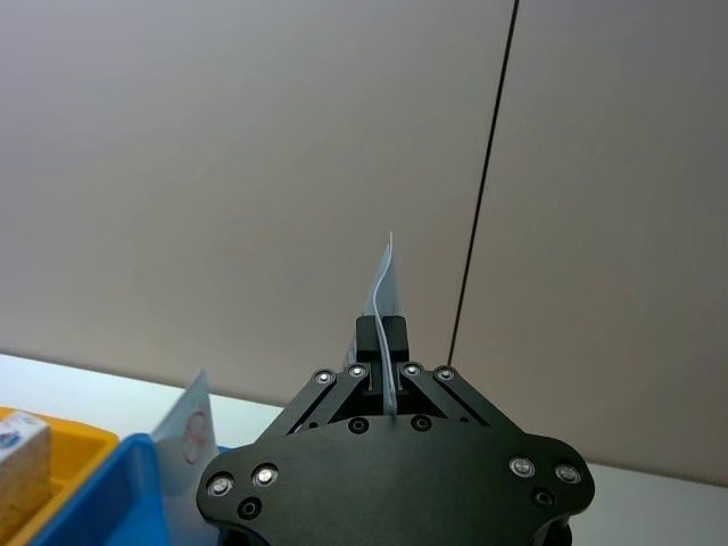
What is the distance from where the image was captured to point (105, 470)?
1.222ft

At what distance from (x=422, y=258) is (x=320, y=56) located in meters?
0.222

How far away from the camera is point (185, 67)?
43.6cm

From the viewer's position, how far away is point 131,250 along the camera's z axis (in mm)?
518

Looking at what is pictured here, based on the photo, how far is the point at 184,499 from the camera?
31.1 centimetres

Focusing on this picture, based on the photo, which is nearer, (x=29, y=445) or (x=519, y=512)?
(x=519, y=512)

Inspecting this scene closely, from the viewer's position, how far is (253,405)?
0.572 m

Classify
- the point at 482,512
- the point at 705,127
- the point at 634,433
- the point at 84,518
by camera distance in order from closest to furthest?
the point at 482,512, the point at 84,518, the point at 705,127, the point at 634,433

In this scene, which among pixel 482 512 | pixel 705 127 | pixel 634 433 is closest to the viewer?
pixel 482 512

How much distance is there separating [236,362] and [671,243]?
50.1cm

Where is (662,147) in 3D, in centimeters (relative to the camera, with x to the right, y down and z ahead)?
(27.5, -11.4, 41.1)

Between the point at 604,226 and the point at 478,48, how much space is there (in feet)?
0.689

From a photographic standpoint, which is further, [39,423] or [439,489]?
[39,423]

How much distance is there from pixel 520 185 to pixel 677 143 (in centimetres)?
14.4

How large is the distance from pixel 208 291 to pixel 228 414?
0.164m

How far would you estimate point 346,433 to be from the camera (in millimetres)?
113

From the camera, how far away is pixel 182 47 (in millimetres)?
431

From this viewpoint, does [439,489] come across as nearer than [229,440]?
Yes

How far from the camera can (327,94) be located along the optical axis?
0.429m

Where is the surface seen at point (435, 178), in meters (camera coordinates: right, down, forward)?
(0.068, -0.091, 0.441)

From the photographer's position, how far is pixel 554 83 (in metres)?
0.404

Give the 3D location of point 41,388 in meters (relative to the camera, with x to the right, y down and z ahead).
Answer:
(-0.423, 0.154, 0.575)

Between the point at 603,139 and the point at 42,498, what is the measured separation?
0.600 meters
